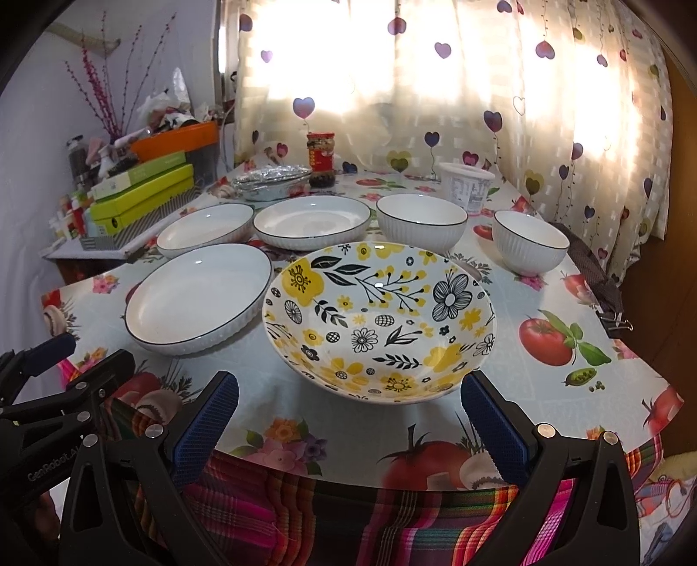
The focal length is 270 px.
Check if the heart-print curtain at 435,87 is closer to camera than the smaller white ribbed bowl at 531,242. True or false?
False.
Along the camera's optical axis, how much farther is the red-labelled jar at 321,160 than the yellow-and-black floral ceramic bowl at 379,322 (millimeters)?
330 millimeters.
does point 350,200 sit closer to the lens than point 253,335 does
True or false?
False.
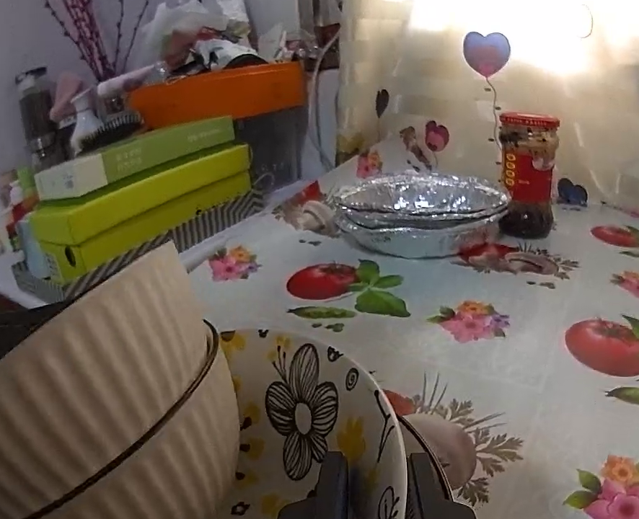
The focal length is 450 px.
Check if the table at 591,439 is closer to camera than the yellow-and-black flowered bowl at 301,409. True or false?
False.
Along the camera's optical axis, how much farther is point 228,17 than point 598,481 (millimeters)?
511 millimeters.
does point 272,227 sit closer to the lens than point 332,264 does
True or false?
False.
